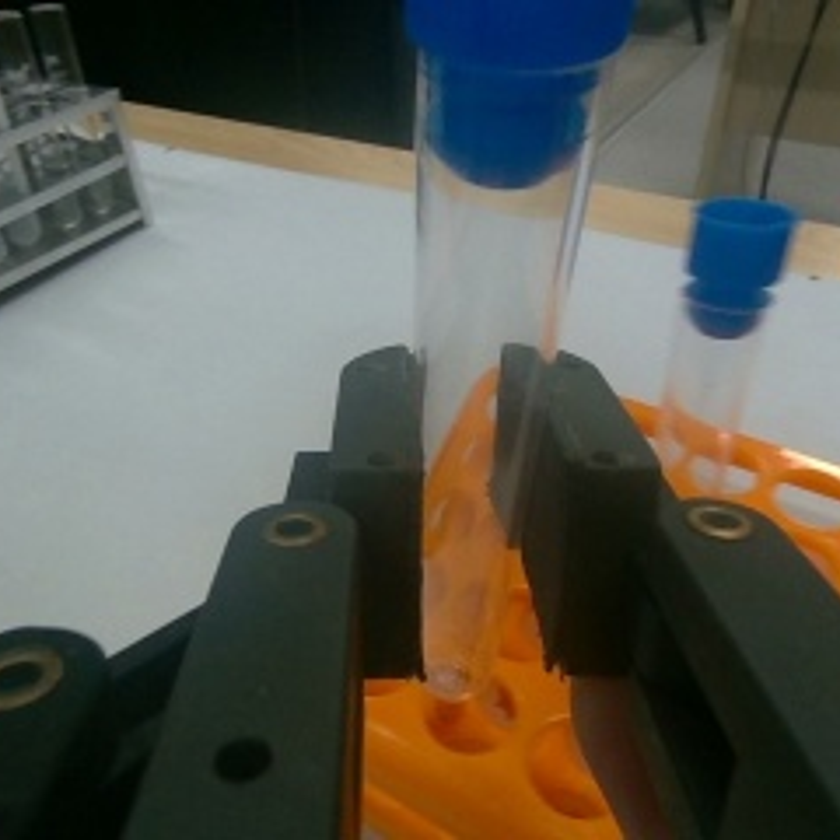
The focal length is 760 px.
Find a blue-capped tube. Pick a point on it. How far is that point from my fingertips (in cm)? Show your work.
Where the fingertips would meet: at (468, 463), depth ~ 11.2 cm
Blue-capped tube: at (740, 225), depth ~ 11.9 cm
Ahead = object depth - fingertip depth = 11.9 - 11.2 = 0.7 cm
Right of the fingertips ~ 4.3 cm
Down from the fingertips ~ -3.7 cm
Straight-line distance = sqrt(ahead**2 + right**2 + down**2) = sqrt(0.7**2 + 4.3**2 + (-3.7)**2) = 5.7 cm
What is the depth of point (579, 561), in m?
0.076
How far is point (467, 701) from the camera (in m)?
0.147
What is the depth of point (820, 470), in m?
0.188
